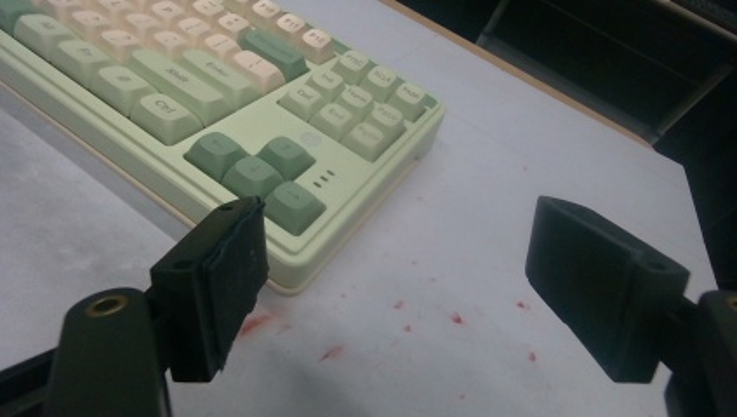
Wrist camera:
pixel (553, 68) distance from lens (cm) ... 147
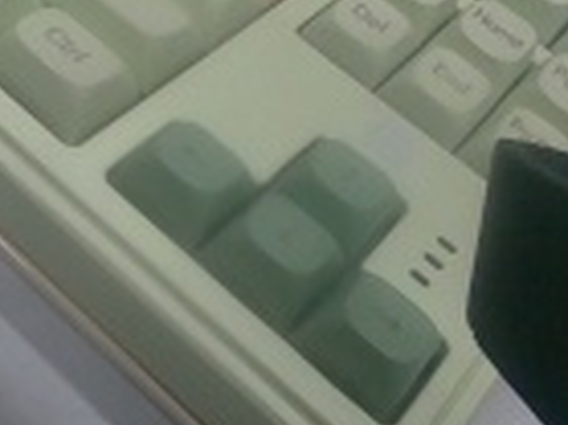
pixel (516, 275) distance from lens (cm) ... 10
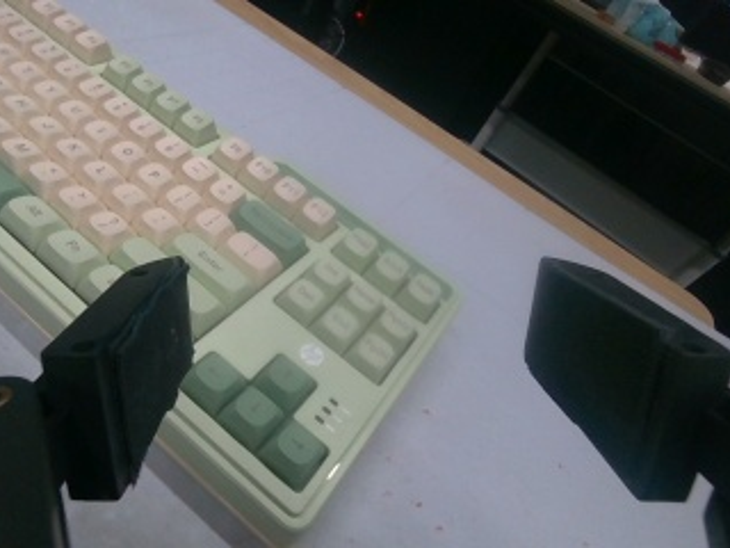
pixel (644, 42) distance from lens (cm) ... 111
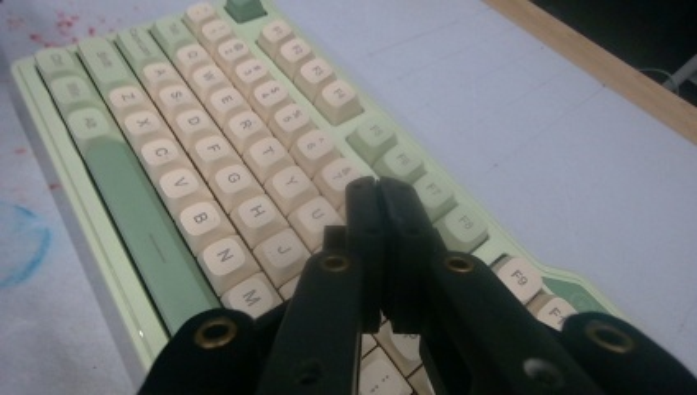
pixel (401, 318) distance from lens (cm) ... 8
